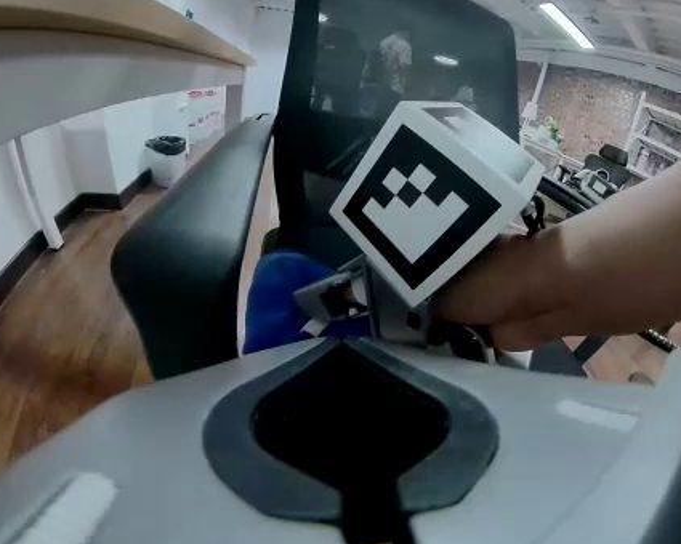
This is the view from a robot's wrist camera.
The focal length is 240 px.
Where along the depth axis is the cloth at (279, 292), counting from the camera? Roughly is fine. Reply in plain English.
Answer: I'd estimate 9 inches.
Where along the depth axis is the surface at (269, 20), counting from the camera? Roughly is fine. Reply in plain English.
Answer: I'd estimate 121 inches.
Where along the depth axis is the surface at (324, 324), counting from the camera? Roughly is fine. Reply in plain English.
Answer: I'd estimate 8 inches.
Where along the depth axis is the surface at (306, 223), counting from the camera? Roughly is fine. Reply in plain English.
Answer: I'd estimate 18 inches.
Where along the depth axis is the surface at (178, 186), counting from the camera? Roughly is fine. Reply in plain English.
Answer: I'd estimate 4 inches.
